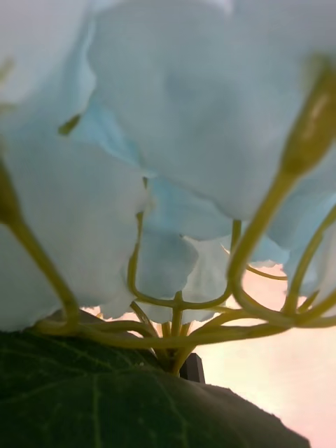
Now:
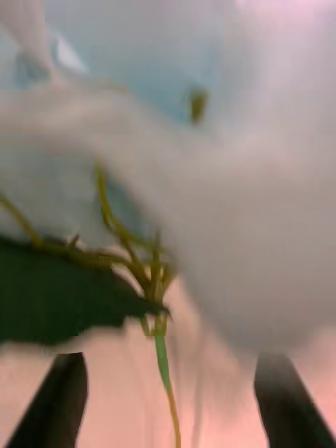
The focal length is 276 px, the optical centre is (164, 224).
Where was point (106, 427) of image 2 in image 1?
out of view
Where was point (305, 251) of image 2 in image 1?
out of view
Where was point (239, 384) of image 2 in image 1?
out of view
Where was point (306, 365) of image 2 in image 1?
out of view
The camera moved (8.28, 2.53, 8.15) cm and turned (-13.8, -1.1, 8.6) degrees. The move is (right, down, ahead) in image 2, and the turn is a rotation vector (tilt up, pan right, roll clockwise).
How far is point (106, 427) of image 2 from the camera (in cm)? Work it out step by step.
In image 1: out of view, so can't triangulate
Depth ≈ 16.0 cm
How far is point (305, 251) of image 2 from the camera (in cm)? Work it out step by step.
In image 1: out of view, so can't triangulate
Depth ≈ 11.0 cm
